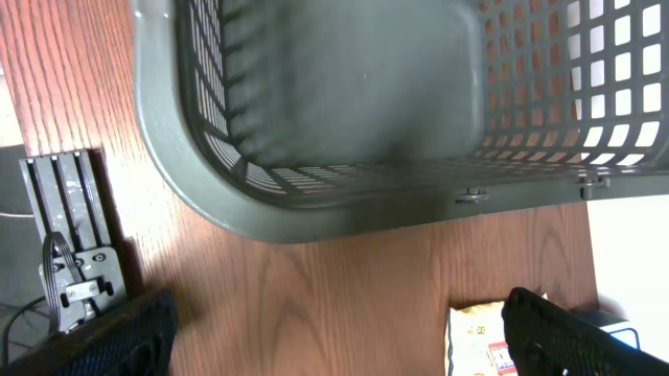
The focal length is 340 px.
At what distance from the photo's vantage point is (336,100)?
426mm

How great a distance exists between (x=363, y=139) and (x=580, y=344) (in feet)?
1.26

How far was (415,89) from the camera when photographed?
461 millimetres

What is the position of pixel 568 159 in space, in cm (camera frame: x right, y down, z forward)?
(24.8, -3.2, 36.1)

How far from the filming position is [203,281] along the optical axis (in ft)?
1.37

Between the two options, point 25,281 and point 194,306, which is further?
point 194,306

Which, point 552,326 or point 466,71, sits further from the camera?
point 466,71

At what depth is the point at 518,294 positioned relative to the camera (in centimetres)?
8.9

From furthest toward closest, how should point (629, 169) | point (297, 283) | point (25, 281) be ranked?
point (297, 283)
point (25, 281)
point (629, 169)

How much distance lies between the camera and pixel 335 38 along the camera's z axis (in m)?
0.42

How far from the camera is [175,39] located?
15.1 cm

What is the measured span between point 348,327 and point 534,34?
45.1 centimetres

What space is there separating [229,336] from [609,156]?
47.3 cm

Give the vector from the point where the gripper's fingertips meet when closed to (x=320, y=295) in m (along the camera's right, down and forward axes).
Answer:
(-0.021, 0.112, 0.371)

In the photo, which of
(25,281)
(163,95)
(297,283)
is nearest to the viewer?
(163,95)

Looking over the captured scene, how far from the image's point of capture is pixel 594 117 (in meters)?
0.36

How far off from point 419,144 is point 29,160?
1.468 feet

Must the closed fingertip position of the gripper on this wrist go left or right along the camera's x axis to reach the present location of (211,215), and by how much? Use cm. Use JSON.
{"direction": "left", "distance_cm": 5.9}

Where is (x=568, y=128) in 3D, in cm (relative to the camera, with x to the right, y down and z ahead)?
(25.5, -6.6, 37.1)

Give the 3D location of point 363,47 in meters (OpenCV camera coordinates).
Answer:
(0.034, -0.181, 0.434)

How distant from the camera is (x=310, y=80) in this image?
0.41 m

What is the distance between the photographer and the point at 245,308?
43.5 cm

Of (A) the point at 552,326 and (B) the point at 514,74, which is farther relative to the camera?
(B) the point at 514,74

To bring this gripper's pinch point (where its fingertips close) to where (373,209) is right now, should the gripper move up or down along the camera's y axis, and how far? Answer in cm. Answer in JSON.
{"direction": "up", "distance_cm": 2.3}

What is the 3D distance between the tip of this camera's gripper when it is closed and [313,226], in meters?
0.08

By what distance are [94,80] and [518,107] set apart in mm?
514

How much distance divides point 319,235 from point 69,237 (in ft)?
1.08
